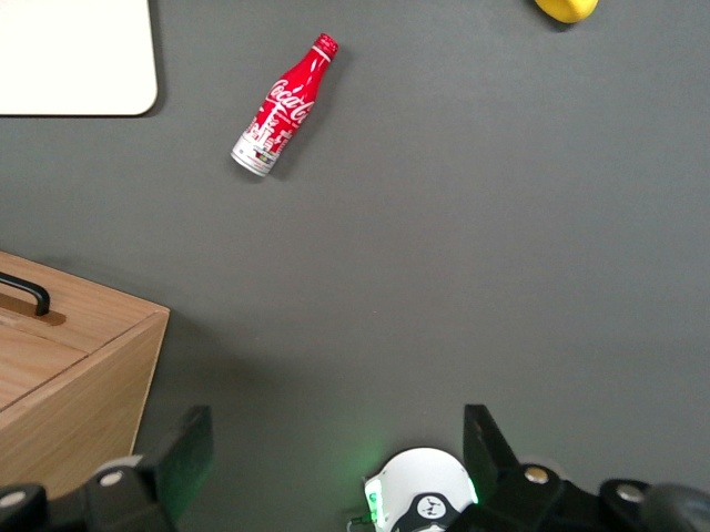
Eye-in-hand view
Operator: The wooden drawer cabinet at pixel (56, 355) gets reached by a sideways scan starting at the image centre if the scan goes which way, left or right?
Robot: Left.
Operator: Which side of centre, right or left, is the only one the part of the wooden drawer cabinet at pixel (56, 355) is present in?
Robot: Left.
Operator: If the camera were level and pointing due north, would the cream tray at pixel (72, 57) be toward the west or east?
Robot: West.
